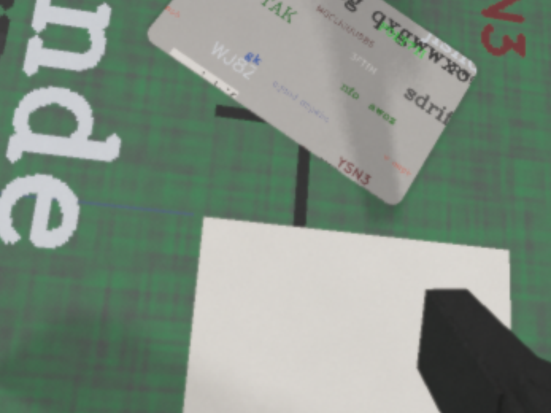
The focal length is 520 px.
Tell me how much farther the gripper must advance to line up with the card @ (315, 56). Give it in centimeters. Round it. approx. 6 centimeters
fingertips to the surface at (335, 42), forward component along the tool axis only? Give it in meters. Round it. approx. 0.06 meters
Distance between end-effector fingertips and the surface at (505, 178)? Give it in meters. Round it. approx. 0.10 meters
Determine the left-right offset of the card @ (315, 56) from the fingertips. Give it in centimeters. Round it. 3 centimeters to the right
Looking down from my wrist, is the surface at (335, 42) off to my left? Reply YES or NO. NO
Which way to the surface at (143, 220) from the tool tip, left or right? left
